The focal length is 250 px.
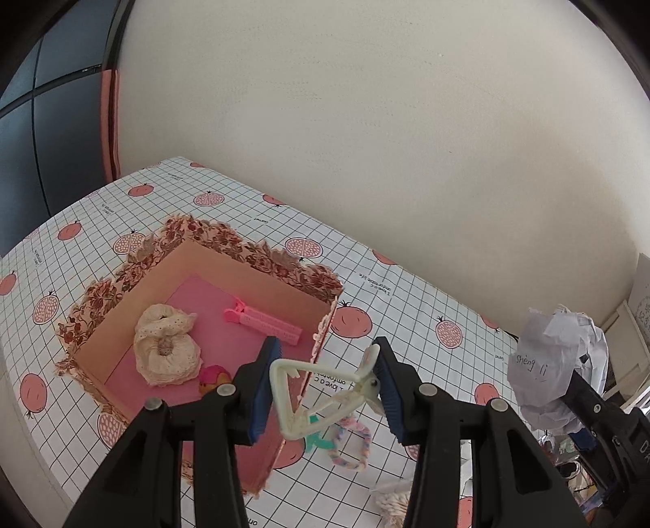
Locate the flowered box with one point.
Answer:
(228,247)

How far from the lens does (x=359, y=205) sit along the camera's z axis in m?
0.559

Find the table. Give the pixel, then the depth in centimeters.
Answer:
(252, 227), 48.1 centimeters

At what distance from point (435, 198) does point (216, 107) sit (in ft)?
2.155

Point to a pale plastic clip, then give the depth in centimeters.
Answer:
[321, 390], 29.6 centimeters

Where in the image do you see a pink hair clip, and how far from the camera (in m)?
[264,321], 0.316 m

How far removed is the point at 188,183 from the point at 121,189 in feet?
0.652

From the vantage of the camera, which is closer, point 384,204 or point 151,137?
point 384,204

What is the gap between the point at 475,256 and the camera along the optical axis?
1.602ft

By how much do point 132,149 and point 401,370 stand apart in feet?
4.802

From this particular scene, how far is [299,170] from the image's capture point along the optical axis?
22.69 inches

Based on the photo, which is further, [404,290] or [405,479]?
[404,290]

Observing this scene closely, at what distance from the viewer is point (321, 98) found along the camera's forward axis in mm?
449

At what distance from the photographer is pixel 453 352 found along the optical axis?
0.396 metres

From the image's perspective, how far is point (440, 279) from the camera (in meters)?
0.558

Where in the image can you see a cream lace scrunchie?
(167, 345)

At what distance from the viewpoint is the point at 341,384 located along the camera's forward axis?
308 millimetres

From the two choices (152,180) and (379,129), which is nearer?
(379,129)

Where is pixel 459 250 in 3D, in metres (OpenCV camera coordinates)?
(0.305, -0.066, 0.500)

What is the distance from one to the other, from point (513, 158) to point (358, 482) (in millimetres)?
587

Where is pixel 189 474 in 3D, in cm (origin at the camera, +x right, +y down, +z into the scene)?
(-9.4, 13.5, 11.4)

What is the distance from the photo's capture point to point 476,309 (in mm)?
549
